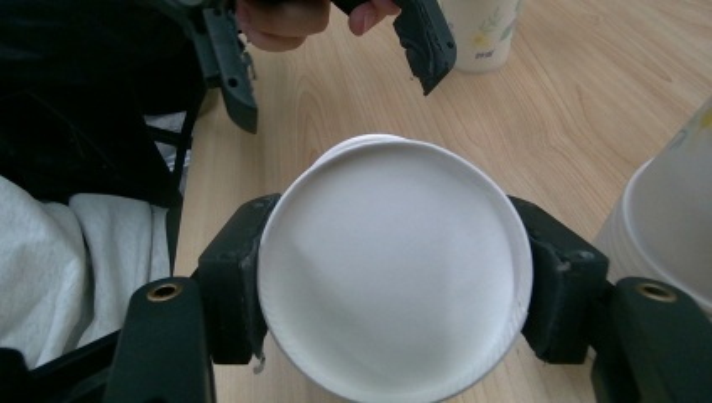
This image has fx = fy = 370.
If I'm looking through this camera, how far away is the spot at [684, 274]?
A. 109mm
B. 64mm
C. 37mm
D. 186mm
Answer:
A.
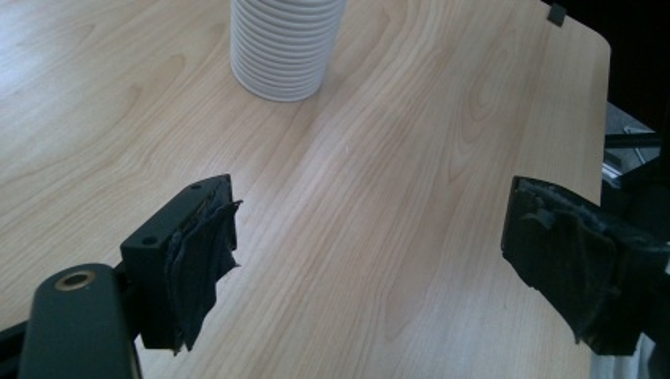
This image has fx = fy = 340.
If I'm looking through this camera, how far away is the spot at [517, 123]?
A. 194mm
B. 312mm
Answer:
B.
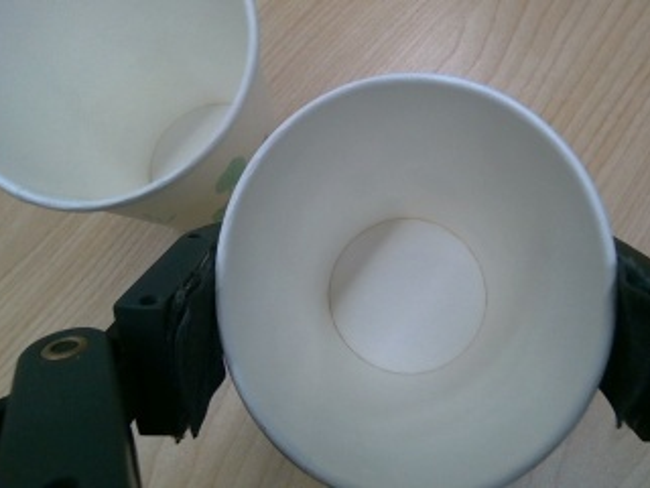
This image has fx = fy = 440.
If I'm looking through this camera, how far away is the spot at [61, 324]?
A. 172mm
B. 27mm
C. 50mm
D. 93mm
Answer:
A.
